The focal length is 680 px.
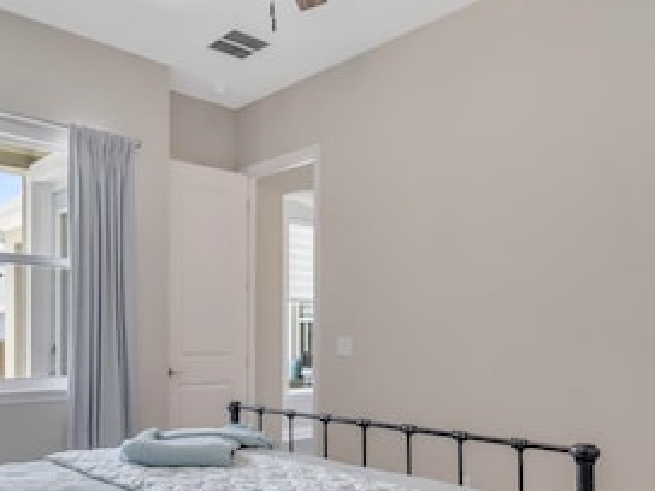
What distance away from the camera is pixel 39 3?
357cm

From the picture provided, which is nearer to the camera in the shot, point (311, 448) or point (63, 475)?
point (63, 475)

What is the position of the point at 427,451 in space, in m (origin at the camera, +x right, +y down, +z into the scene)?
(0.54, 1.16, 3.70)

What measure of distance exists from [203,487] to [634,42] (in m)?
2.69

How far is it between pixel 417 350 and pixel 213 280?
5.06 feet

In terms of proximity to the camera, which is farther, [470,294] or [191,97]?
[191,97]

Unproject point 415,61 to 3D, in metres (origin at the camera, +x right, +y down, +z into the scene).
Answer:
(0.46, -0.99, 4.01)

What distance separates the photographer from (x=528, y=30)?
3564mm

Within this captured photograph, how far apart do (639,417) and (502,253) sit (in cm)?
99

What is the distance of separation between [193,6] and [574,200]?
83.3 inches

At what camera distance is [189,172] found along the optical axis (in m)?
4.54

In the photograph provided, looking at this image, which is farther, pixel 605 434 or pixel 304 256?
pixel 304 256

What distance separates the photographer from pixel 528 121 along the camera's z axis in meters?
3.51

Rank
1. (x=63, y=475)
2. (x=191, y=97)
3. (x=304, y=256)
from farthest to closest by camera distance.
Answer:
(x=304, y=256) → (x=191, y=97) → (x=63, y=475)

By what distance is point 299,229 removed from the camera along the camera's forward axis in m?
6.13

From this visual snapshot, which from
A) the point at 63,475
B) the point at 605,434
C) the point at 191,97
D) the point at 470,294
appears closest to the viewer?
the point at 63,475

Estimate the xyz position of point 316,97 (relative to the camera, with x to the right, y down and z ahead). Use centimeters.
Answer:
(-10, -92, 452)

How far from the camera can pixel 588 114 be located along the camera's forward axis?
3319 mm

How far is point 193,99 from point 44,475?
11.3 ft

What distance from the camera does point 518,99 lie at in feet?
11.7

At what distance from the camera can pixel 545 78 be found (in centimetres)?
348

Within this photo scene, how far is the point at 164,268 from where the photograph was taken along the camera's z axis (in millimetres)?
4265

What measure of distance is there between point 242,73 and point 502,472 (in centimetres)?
290
